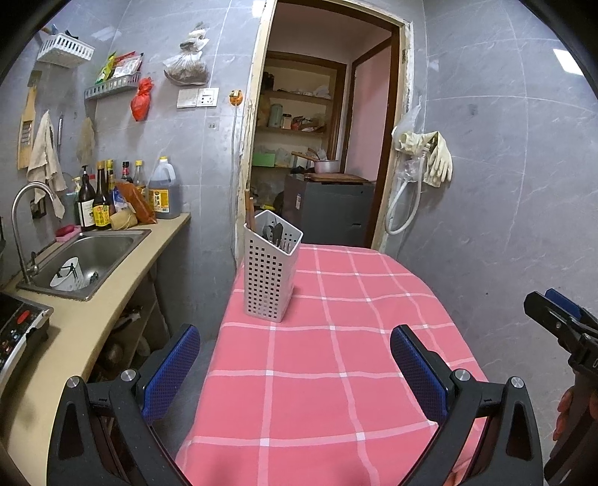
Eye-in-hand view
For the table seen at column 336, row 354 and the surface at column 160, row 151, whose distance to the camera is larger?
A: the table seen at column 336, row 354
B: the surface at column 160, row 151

B: the surface at column 160, row 151

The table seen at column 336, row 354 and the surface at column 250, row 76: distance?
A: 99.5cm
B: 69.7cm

A: 99.5cm

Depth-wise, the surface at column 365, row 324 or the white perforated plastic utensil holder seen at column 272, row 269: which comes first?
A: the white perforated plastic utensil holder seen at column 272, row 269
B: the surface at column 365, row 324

A: the white perforated plastic utensil holder seen at column 272, row 269

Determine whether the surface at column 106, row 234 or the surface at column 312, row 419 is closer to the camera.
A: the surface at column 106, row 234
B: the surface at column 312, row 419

B: the surface at column 312, row 419

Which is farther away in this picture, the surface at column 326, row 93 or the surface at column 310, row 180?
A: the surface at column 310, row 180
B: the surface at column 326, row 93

B: the surface at column 326, row 93

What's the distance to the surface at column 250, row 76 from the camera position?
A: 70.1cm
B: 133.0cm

A: 70.1cm

